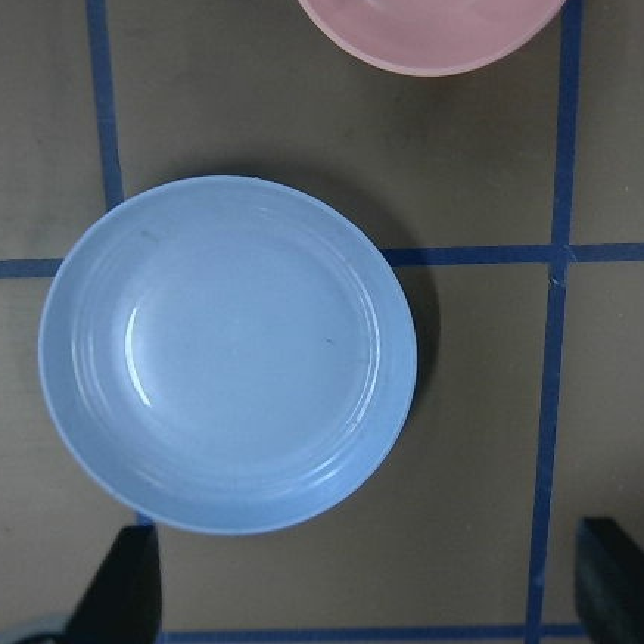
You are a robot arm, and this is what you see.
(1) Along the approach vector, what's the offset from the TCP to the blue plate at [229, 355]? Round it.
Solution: approx. 23 cm
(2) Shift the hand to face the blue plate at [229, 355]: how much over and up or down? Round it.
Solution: left 6 cm; up 0 cm
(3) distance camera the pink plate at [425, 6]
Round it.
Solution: approx. 33 cm
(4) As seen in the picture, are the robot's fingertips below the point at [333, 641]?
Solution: no
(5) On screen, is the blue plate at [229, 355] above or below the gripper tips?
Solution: above
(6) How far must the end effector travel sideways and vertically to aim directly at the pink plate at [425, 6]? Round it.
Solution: right 4 cm; up 18 cm
